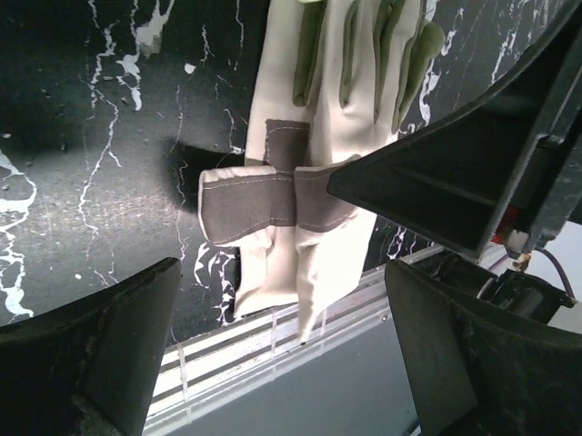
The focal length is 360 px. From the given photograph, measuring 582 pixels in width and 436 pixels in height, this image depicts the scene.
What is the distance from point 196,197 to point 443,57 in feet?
0.839

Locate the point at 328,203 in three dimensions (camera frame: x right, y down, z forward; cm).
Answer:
(2.7, -1.1, 21.9)

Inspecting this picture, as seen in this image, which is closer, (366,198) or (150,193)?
(366,198)

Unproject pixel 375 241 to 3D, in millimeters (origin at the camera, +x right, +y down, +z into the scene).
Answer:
(96, 21, 378)

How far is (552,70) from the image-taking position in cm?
13.0

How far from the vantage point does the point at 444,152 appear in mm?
157

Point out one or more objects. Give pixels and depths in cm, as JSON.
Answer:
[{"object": "table glove", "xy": [314, 136], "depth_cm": 23.9}]

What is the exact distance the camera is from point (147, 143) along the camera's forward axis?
19.6 cm

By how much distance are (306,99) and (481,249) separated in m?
0.143

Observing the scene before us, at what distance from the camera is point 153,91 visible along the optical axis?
18.6cm

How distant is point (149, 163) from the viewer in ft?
0.660

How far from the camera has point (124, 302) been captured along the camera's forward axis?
9.8cm

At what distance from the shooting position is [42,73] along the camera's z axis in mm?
156

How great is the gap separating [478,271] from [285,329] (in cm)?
28.7

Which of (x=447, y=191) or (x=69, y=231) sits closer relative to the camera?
(x=447, y=191)

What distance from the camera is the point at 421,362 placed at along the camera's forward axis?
0.362 feet

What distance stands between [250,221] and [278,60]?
10.2cm
